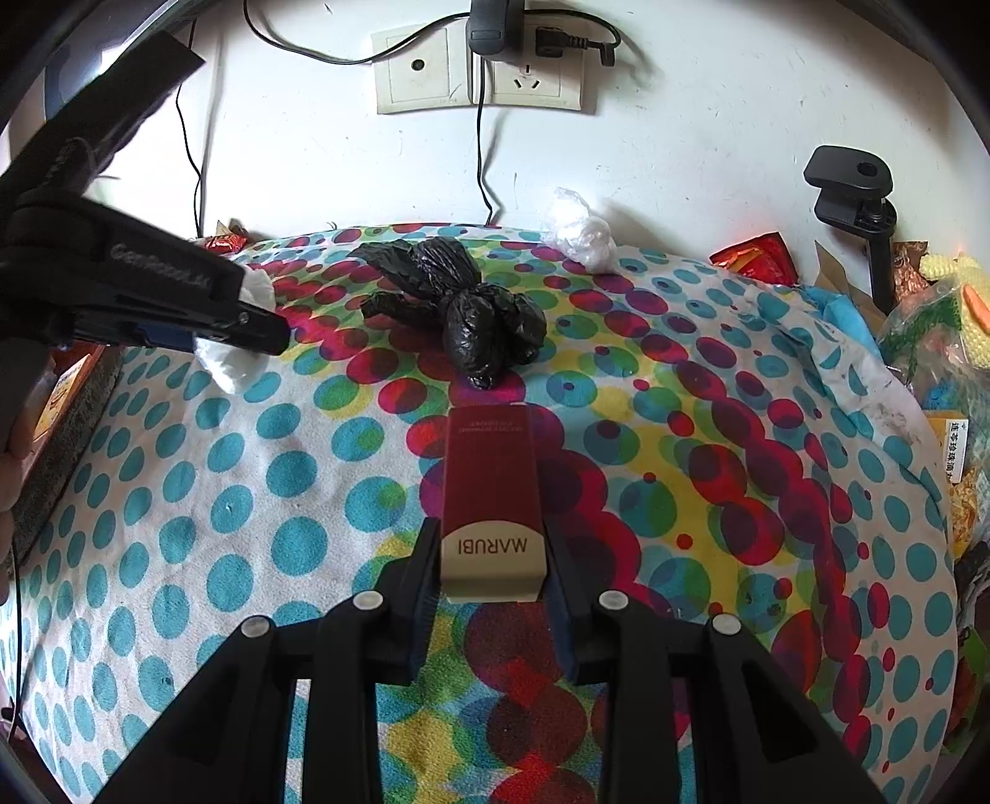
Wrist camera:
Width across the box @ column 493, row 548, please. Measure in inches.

1.1

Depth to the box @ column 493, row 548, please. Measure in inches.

3.9

